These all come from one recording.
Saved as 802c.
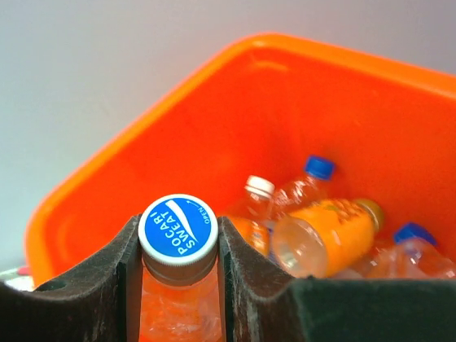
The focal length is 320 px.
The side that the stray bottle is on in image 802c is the right.
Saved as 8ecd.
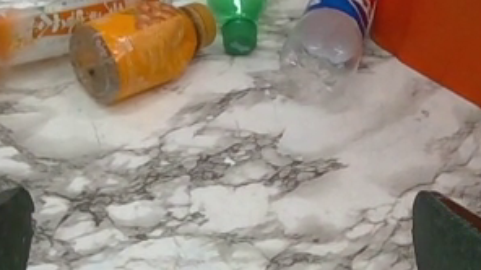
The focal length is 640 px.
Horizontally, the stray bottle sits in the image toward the left.
